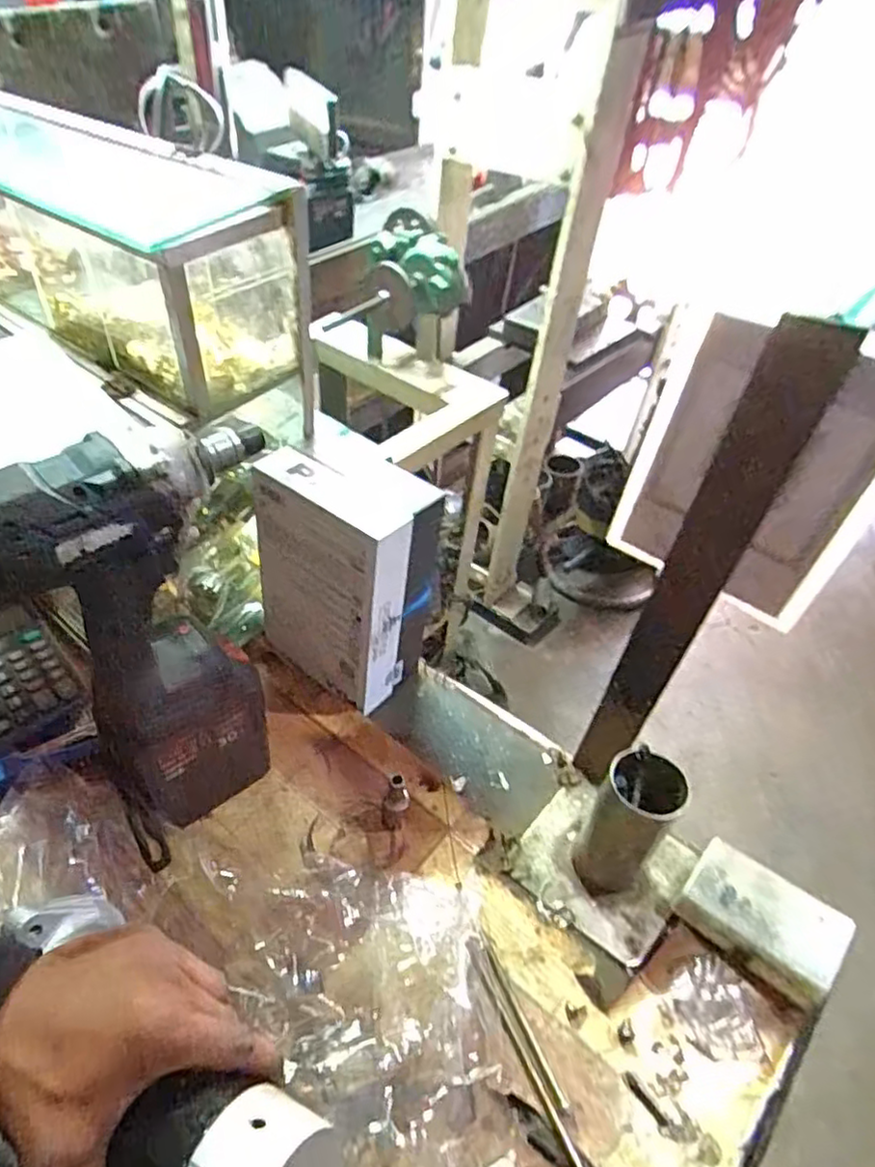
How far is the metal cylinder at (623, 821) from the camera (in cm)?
48.2
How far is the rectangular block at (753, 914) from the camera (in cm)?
48.1
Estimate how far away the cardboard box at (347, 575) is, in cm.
59.1
